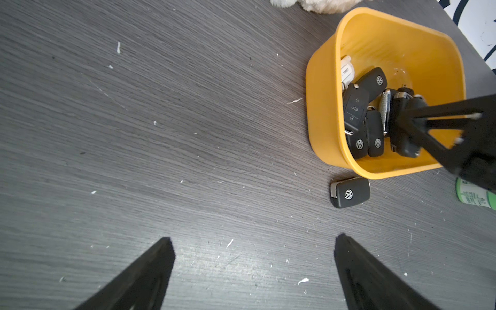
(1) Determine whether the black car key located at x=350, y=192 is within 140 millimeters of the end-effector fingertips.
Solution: no
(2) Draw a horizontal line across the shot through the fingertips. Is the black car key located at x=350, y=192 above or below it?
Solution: In the shot, the black car key located at x=350, y=192 is above the fingertips.
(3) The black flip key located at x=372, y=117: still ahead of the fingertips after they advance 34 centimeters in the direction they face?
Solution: no
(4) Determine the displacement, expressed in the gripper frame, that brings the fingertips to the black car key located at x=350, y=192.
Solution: It's 130 millimeters to the right, 62 millimeters down and 119 millimeters forward.
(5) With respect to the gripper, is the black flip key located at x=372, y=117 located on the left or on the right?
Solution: That's right.
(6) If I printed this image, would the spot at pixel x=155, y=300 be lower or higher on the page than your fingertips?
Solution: In the image, the spot at pixel x=155, y=300 appears lower than the fingertips.
